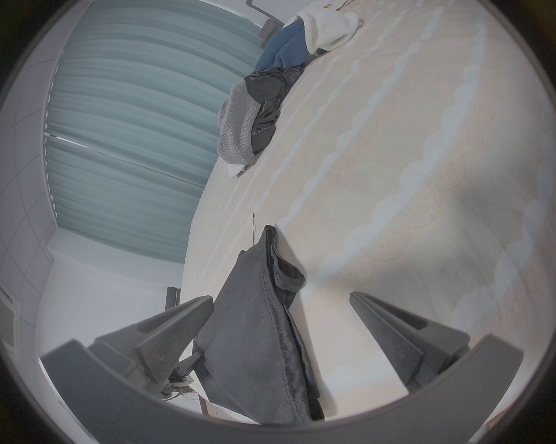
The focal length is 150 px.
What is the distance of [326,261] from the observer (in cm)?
11.4

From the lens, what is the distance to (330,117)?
0.502 ft

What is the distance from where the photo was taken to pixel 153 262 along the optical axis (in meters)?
2.04

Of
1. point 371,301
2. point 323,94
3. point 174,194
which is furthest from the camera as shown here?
point 174,194

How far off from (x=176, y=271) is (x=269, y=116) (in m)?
2.83

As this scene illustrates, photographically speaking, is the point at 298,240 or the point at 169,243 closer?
the point at 298,240

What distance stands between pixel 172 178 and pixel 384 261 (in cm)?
189.6

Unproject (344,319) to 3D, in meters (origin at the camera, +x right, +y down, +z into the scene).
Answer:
(0.046, 0.067, 0.086)

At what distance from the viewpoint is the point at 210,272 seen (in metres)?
0.38

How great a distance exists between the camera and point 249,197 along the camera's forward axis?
0.28m

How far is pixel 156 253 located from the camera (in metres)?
2.06

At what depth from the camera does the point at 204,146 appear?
132.2 cm

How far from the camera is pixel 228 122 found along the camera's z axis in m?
0.26

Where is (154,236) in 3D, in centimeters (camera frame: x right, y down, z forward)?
(-183.6, 21.2, 184.0)

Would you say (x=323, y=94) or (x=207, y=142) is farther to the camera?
(x=207, y=142)

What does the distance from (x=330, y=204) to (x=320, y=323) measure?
0.10 meters

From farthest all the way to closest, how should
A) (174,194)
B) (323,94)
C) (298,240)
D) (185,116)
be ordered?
(174,194)
(185,116)
(323,94)
(298,240)

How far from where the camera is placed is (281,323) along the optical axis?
0.11 m

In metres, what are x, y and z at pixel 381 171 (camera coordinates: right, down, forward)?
(0.076, -0.037, 0.093)

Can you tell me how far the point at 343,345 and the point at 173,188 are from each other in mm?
1952

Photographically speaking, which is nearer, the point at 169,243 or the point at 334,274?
the point at 334,274

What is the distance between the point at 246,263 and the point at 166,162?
5.646 feet

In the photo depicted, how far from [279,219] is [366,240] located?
107 mm
